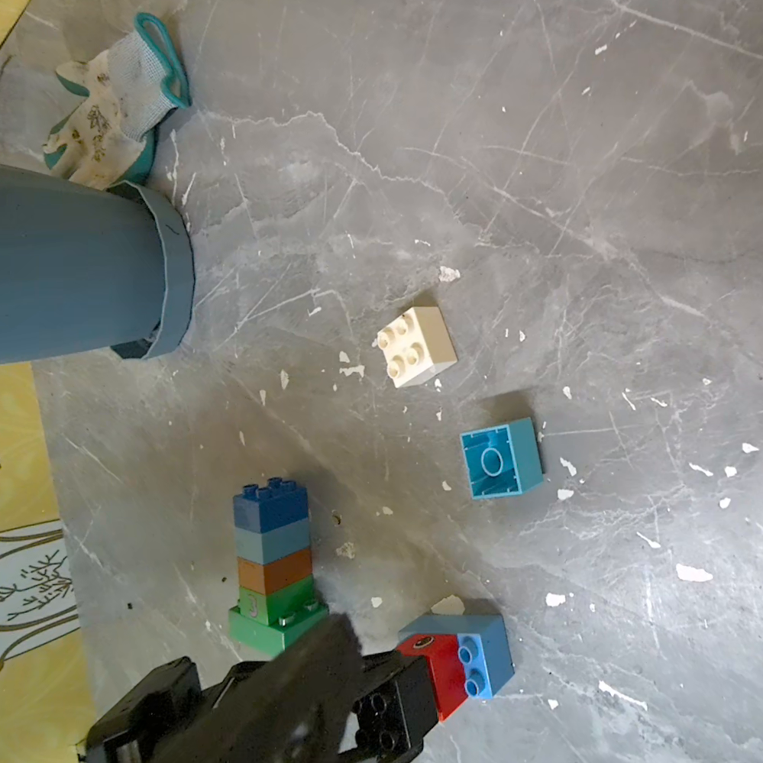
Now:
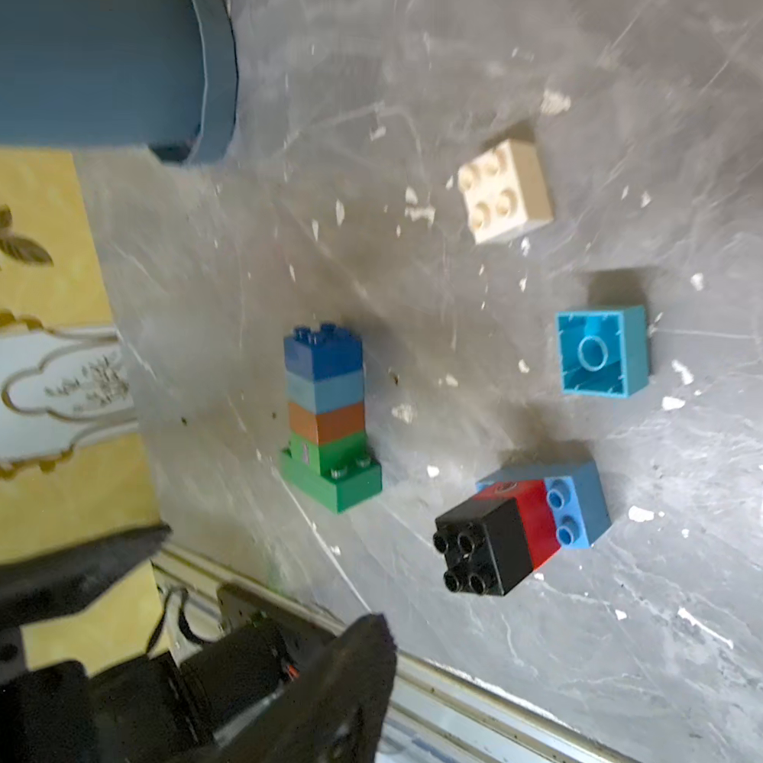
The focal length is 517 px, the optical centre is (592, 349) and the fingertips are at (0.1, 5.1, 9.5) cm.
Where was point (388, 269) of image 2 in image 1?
[327, 422]
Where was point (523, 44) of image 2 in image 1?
[422, 236]
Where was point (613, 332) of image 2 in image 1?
[504, 441]
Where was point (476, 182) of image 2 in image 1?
[391, 340]
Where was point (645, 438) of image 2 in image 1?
[549, 528]
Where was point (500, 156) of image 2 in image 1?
[407, 319]
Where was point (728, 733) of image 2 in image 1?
out of view
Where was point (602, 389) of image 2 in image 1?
[502, 491]
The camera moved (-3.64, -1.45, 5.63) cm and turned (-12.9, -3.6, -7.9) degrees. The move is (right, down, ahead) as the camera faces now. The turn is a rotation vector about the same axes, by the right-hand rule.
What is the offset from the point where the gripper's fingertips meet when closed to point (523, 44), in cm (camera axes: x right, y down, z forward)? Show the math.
Match in image 1: (422, 236)
Lens distortion: small
With the camera's turn undone = (422, 236) rotated by (12.9, 3.6, 7.9) degrees = (471, 87)
Parallax in x = 471 - 523 = -52 px
Pixels from centre = 471 - 592 = -121 px
Depth = (focal length × move right - pixels from centre × move ahead) / parallax = (517 × (-3.64) - (-121) × 5.63) / (-52) = (-1881.88 - (-681.23)) / (-52) = -1200.65 / (-52) = 23.1 cm
Right of the camera ≈ -3.1 cm
Down from the camera ≈ -12.8 cm
From the fingertips = (right, down, depth) - fingertips = (-3.1, -12.8, 23.1) - (0.1, 5.1, 9.5) = (-3.2, -17.9, 13.6) cm
If I closed now, would that point be between the fingertips? no
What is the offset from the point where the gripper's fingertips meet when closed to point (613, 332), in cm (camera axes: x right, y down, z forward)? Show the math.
Match in image 1: (504, 441)
Lens distortion: small
With the camera's turn undone = (504, 441) rotated by (12.9, 3.6, 7.9) degrees = (534, 313)
Parallax in x = 534 - 613 = -79 px
Pixels from centre = 534 - 592 = -58 px
Depth = (focal length × move right - pixels from centre × move ahead) / parallax = (517 × (-3.64) - (-58) × 5.63) / (-79) = (-1881.88 - (-326.54)) / (-79) = -1555.34 / (-79) = 19.7 cm
Right of the camera = (x - centre x) × depth / focal length = (613 - 592) × 19.7 / 517 = 0.8 cm
Down from the camera = (y - centre y) × depth / focal length = (332 - 349) × 19.7 / 517 = -0.6 cm
From the fingertips = (right, down, depth) - fingertips = (0.8, -0.6, 19.7) - (0.1, 5.1, 9.5) = (0.7, -5.7, 10.2) cm
If I closed now, would that point be between the fingertips? no
